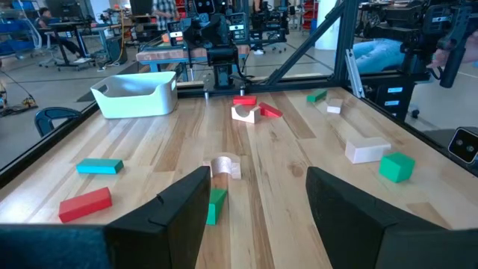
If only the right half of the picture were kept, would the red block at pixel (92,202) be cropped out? yes
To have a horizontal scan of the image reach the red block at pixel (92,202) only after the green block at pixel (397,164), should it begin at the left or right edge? right
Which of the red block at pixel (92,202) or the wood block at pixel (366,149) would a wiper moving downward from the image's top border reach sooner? the wood block
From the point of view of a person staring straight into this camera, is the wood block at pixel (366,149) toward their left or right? left
